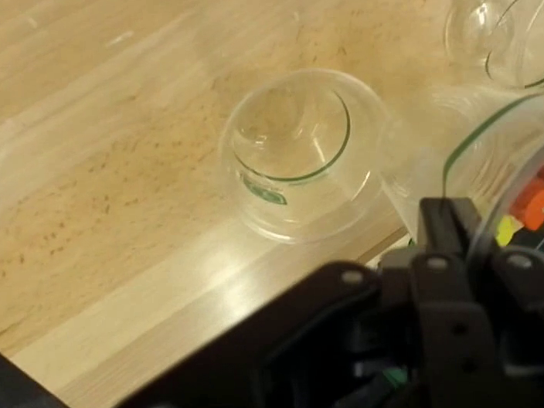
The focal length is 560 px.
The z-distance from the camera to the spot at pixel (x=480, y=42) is 400 millimetres.
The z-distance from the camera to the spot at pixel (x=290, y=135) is 399 millimetres.
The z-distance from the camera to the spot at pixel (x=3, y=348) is 415 millimetres.
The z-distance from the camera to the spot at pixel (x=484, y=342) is 91 millimetres.
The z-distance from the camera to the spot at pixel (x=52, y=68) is 352 millimetres.
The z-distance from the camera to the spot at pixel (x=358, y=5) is 372 millimetres.
